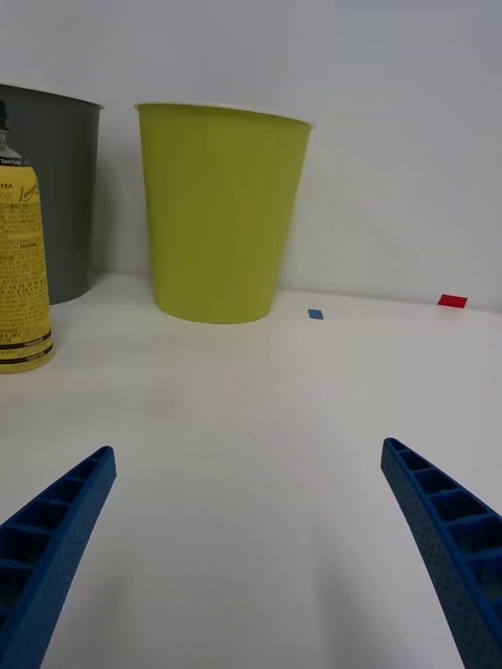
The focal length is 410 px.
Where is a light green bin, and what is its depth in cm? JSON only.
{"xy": [220, 203], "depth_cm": 42.8}
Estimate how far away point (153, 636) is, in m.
0.170
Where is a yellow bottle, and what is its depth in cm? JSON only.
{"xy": [25, 317], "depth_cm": 32.9}
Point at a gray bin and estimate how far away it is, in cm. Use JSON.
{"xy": [62, 142], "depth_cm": 42.5}
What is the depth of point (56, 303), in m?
0.505
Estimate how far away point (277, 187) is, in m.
0.441
